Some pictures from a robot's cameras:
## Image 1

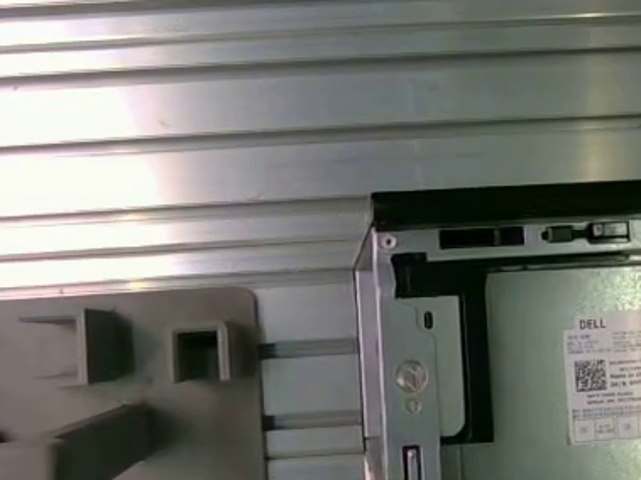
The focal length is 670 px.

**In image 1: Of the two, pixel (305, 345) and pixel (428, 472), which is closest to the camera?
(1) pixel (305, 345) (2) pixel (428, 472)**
(2)

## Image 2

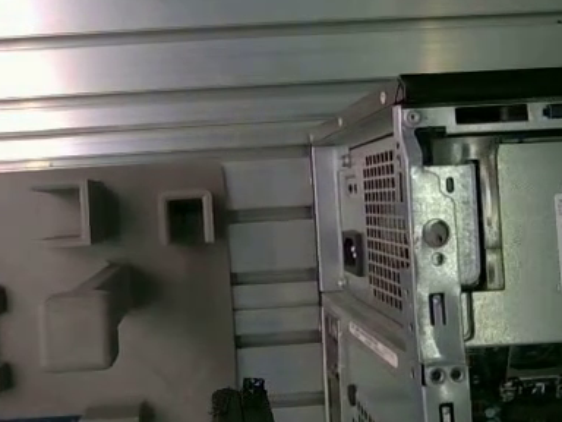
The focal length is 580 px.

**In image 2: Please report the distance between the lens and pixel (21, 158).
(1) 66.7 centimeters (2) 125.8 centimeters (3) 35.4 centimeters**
(3)

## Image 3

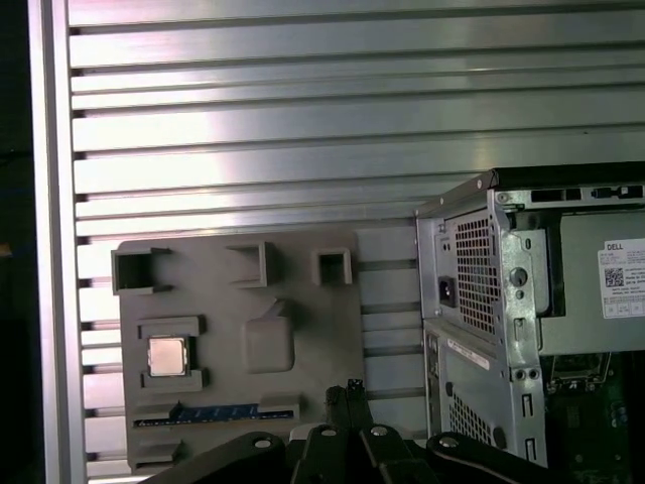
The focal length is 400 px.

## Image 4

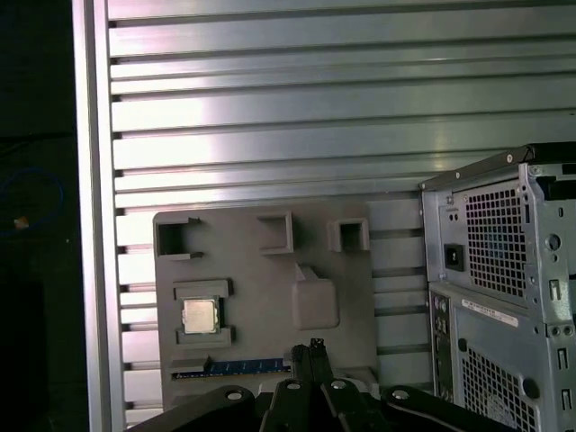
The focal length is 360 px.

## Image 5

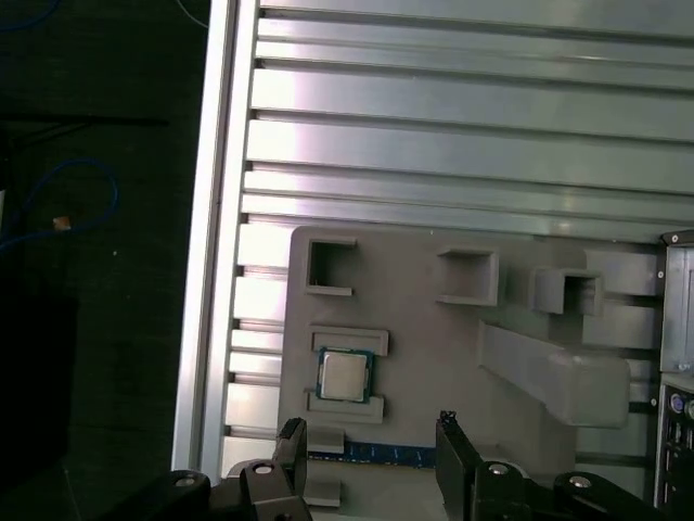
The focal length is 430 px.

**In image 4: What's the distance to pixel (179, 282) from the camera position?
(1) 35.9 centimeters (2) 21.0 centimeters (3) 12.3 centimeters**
(1)

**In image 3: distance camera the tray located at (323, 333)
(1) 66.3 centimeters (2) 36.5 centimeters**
(2)

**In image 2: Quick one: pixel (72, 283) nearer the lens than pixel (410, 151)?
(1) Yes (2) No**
(2)

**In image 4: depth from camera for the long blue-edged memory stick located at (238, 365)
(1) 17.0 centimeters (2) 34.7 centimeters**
(2)

